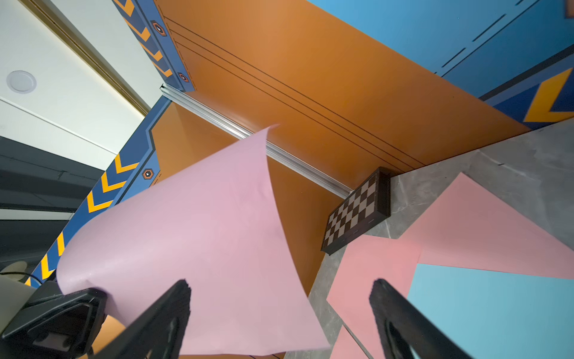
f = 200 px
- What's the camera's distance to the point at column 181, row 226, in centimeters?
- 15.6 centimeters
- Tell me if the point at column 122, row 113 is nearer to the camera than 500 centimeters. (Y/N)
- Y
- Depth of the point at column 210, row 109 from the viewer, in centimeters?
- 89.1 centimeters
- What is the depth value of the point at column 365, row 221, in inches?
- 21.9 inches
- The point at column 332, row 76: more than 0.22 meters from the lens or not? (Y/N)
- Y
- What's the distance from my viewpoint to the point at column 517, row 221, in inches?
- 10.2 inches
